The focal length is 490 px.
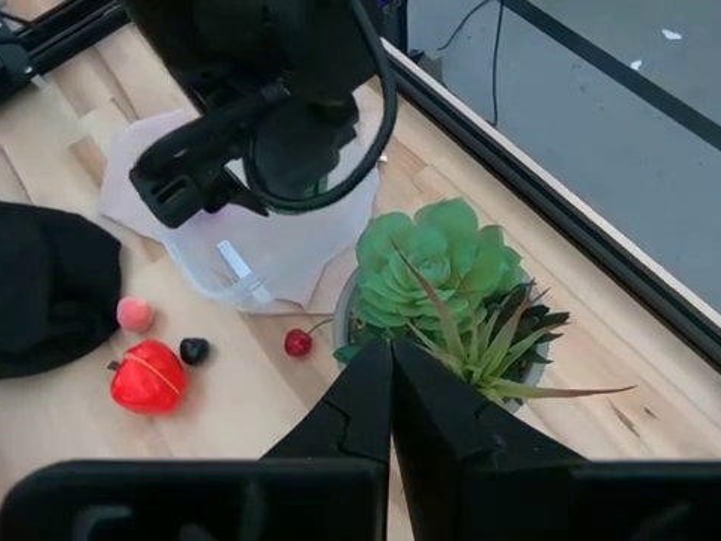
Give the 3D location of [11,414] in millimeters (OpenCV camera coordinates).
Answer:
(-311, 128, 424)

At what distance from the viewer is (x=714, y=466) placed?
37 mm

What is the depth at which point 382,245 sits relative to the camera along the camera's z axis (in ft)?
0.958

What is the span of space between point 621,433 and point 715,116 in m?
1.440

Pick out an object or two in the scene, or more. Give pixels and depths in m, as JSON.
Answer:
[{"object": "spiky green succulent", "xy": [449, 293], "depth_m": 0.270}, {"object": "small matte pink ball", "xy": [135, 311], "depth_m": 0.428}, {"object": "shiny red strawberry-shaped toy", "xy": [149, 376], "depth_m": 0.380}]

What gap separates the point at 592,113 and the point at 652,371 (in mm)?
1284

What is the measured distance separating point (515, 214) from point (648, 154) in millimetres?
1174

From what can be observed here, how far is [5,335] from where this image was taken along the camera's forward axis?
15.85 inches

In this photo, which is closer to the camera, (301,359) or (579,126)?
(301,359)

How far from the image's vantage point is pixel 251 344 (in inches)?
16.94

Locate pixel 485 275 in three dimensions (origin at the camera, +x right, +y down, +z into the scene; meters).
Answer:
(0.069, 0.003, 0.272)

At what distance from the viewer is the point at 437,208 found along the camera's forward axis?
0.298 meters

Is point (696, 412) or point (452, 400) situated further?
point (696, 412)

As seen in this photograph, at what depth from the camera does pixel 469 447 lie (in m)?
0.062

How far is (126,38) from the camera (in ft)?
2.023

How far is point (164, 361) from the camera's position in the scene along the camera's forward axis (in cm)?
39.2

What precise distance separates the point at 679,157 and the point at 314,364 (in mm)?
1389
